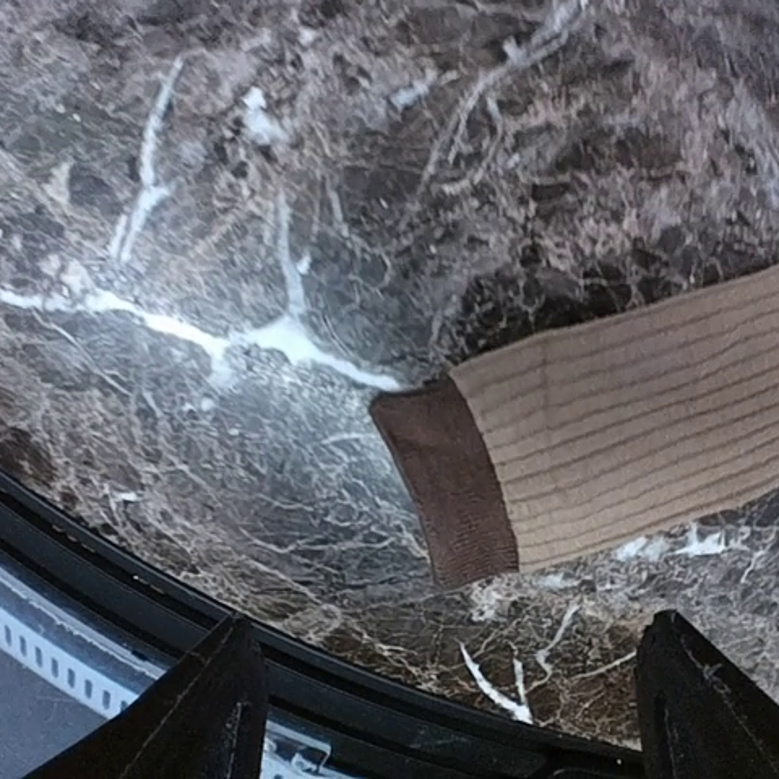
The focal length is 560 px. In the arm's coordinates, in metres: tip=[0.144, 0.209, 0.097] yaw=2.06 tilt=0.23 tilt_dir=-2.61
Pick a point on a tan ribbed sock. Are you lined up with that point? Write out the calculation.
Tan ribbed sock: at (580, 438)
Spot straight below the gripper: (452, 502)
Error right in the image ≈ 0.040 m
Error up in the image ≈ 0.020 m
Image right, in the arm's axes = (cos(yaw), sin(yaw)) = (cos(2.06), sin(2.06)) = (-0.470, 0.883)
Image up, in the arm's axes = (-sin(yaw), cos(yaw)) = (-0.883, -0.470)
Move = error right · image right + error up · image up = 0.040 · (-0.470, 0.883) + 0.020 · (-0.883, -0.470) = (-0.036, 0.026) m
Goal = tip + move = (0.144, 0.209) + (-0.036, 0.026) = (0.108, 0.235) m
Length of the move = √((-0.036)² + 0.026²) = 0.044 m
Lined up (within 0.02 m)? 0.044 ≥ 0.02, so no
